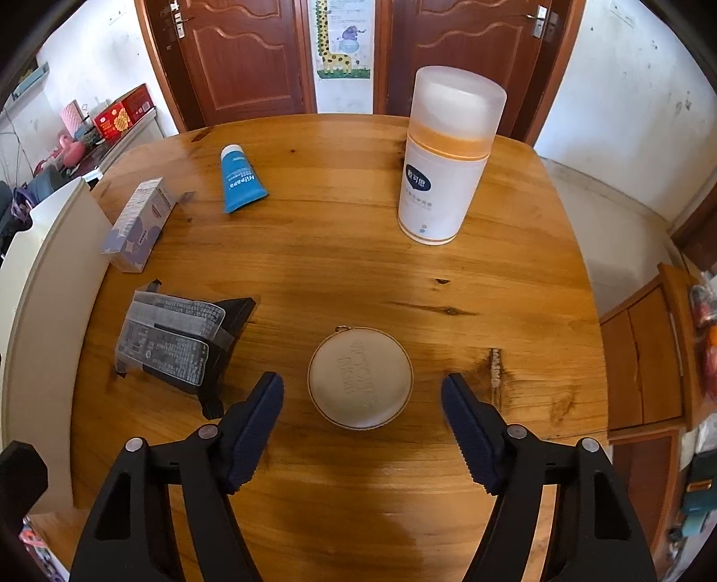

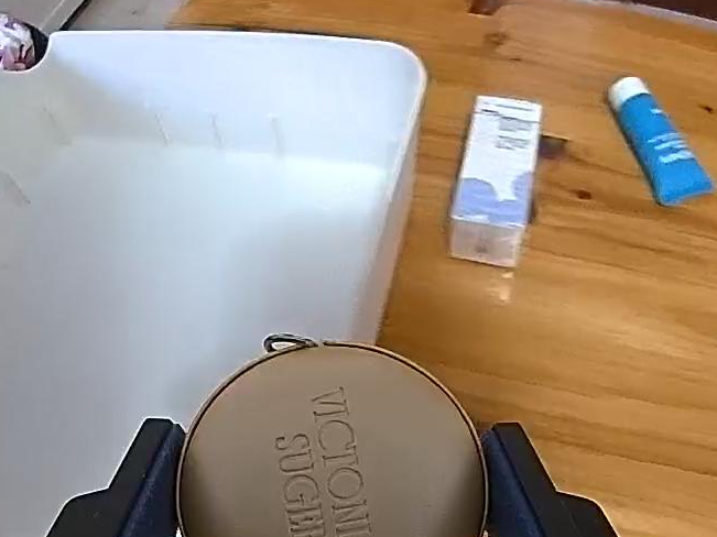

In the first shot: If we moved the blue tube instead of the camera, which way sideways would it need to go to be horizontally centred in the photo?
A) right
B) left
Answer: A)
